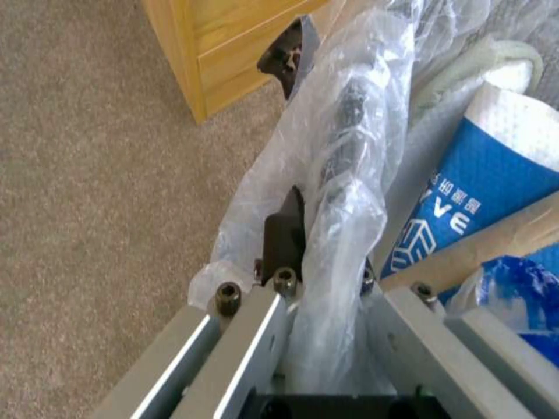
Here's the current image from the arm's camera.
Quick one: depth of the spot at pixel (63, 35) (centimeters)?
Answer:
About 41.7 centimeters
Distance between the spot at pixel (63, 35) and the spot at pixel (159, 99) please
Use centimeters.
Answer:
About 16.7 centimeters
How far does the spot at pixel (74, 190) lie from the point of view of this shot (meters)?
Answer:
About 0.360 meters
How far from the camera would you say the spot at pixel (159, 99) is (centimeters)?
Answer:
About 40.5 centimeters
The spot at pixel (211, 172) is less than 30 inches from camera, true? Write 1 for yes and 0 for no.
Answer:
1
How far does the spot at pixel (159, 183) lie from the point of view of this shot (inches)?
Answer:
About 14.7 inches
